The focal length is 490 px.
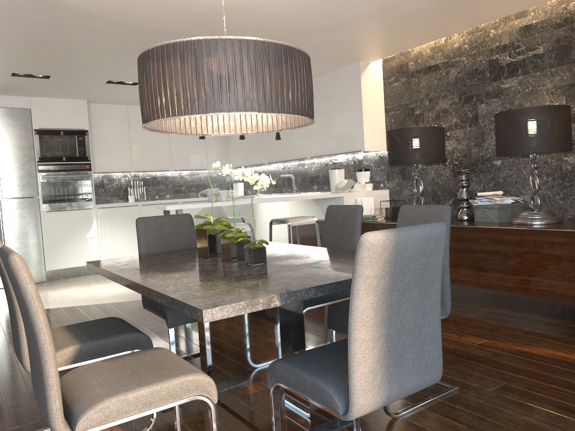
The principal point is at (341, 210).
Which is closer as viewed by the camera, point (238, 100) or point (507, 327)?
point (238, 100)

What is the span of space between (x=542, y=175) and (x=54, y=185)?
6207 millimetres

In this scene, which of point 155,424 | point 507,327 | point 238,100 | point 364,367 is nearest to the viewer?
point 364,367

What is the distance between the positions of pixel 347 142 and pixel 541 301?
3025 mm

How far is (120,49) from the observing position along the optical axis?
4.71 metres

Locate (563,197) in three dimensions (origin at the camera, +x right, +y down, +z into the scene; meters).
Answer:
(1.92, -0.11, 4.29)

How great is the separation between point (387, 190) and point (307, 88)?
3.79 metres

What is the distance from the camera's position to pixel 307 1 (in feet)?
12.3

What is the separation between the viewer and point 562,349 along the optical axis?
3059mm

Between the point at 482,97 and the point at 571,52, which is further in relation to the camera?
the point at 482,97

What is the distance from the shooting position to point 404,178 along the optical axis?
5.76 meters

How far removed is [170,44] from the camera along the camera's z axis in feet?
6.53

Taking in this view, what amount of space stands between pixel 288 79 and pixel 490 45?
3.25 m

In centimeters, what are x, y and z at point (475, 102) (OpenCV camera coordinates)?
(133, -107, 491)

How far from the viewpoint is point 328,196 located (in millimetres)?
5422

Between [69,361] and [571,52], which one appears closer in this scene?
[69,361]

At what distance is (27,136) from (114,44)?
2997mm

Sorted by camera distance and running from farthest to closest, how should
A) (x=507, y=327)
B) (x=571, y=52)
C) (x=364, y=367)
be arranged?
(x=571, y=52)
(x=507, y=327)
(x=364, y=367)

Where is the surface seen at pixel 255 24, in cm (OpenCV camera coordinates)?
(-73, -159, 421)

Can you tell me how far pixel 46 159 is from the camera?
672 centimetres

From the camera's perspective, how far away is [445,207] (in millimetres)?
2568

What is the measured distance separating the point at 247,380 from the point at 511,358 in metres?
1.61

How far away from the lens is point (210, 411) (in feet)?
5.71
